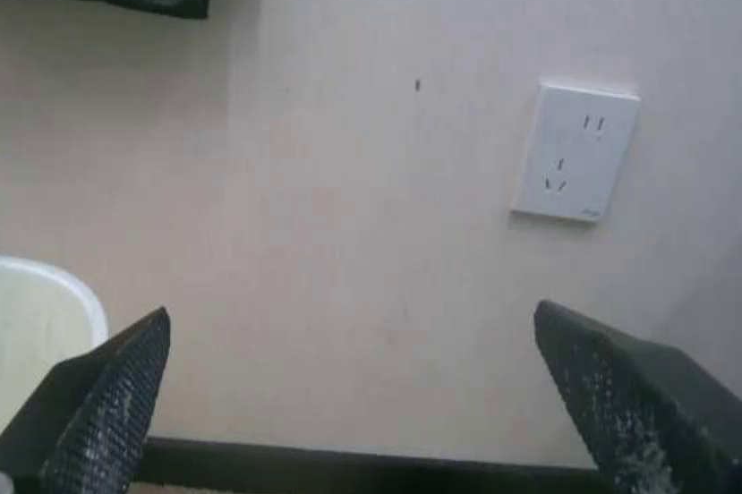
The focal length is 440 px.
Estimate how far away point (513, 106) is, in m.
0.38
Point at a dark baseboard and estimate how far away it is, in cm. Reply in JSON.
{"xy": [384, 479], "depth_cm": 55.0}
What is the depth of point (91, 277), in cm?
45.6
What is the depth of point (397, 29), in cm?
36.4
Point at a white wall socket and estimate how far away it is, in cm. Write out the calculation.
Position in the image: (573, 151)
Edge pixels: (527, 141), (622, 163)
Apparent span = √((622 − 527)² + (163 − 141)²) = 98 px
Real span ≈ 9.1 cm
Depth = focal length × real span ÷ apparent span = 440 × 9.1 ÷ 98 = 40.9 cm
